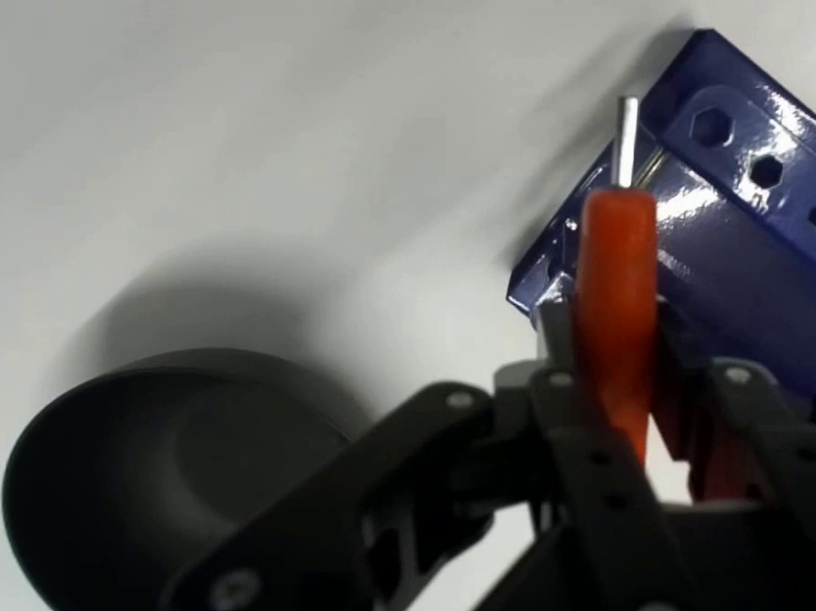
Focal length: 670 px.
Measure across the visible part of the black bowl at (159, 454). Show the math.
True size ≈ 15.3 cm
Opposite edges: (45, 600), (256, 353)
Size in the image = √((256 - 45)² + (600 - 353)²) = 325 px
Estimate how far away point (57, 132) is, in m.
0.316
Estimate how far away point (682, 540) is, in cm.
8.9
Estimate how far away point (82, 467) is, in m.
0.328
